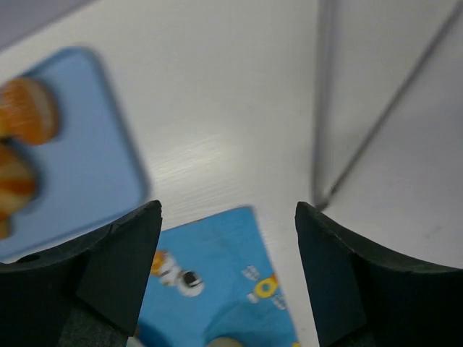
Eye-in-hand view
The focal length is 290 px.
How far should I advance the hand so its fingertips are level with the blue tray seen at <90, 177> in centimeters? A rough figure will do.
Answer:
Roughly 15 centimeters.
Sideways adjustment for the blue tray seen at <90, 177> in centimeters? A rough figure will do.
Answer:
Something like 19 centimeters to the left.
